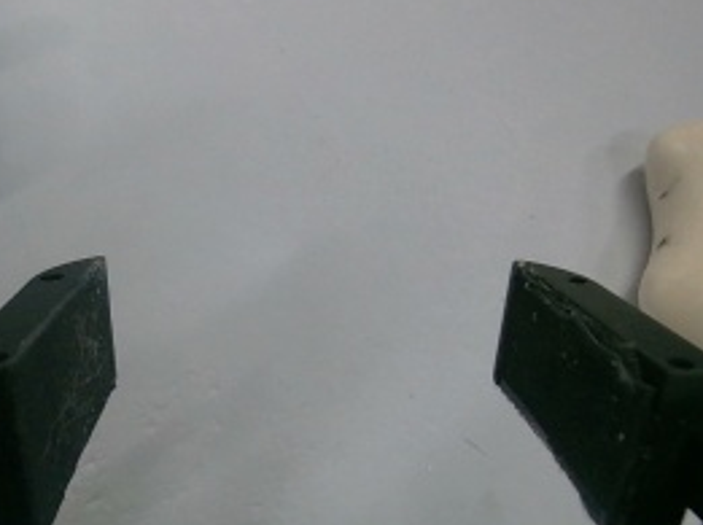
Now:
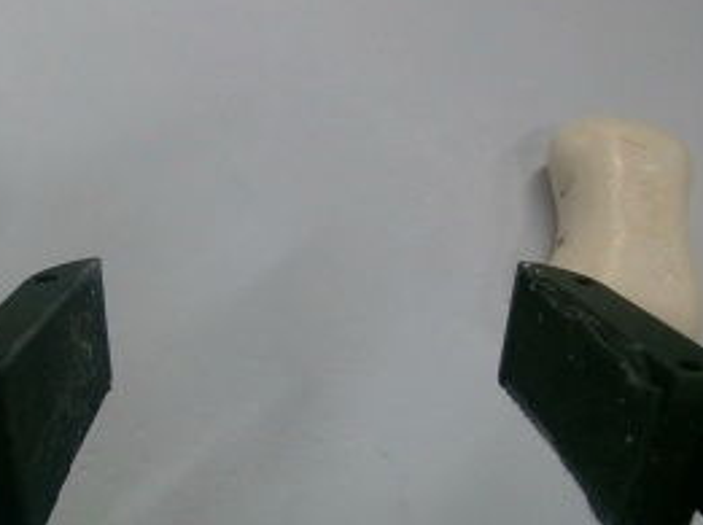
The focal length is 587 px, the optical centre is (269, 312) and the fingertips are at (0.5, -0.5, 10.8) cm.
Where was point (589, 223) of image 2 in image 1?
[700, 225]
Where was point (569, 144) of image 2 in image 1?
[673, 145]
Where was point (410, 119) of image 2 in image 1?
[501, 106]
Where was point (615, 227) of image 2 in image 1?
out of view
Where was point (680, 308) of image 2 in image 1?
out of view
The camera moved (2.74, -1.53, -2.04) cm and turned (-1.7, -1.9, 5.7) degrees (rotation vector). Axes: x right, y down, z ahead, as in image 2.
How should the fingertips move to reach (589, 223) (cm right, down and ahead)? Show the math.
In image 1: (700, 225)
Lens distortion: small
Without the rotation = (700, 225) rotated by (1.7, 1.9, -5.7) degrees = (721, 160)
Shift in x = 721 - 589 = 132 px
Pixels from centre = 721 - 269 = 452 px
Depth = (focal length × move right - pixels from centre × move ahead) / shift = (587 × 2.74 - 452 × (-2.04)) / 132 = (1608.38 - (-922.08)) / 132 = 2530.46 / 132 = 19.2 cm
Right of the camera ≈ 10.6 cm
Down from the camera ≈ -3.0 cm
Offset = (right, down, depth) - fingertips = (10.6, -3.0, 19.2) - (0.5, -0.5, 10.8) = (10.1, -2.5, 8.4) cm
Between the fingers? no
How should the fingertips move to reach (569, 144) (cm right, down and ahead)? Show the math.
In image 1: (673, 145)
Lens distortion: small
Without the rotation = (673, 145) rotated by (1.7, 1.9, -5.7) degrees = (686, 80)
Shift in x = 686 - 569 = 117 px
Pixels from centre = 686 - 269 = 417 px
Depth = (focal length × move right - pixels from centre × move ahead) / shift = (587 × 2.74 - 417 × (-2.04)) / 117 = (1608.38 - (-850.68)) / 117 = 2459.06 / 117 = 21.0 cm
Right of the camera = (x - centre x) × depth / focal length = (569 - 269) × 21.0 / 587 = 10.7 cm
Down from the camera = (y - centre y) × depth / focal length = (144 - 312) × 21.0 / 587 = -6.0 cm
Offset = (right, down, depth) - fingertips = (10.7, -6.0, 21.0) - (0.5, -0.5, 10.8) = (10.2, -5.5, 10.2) cm
Between the fingers? no
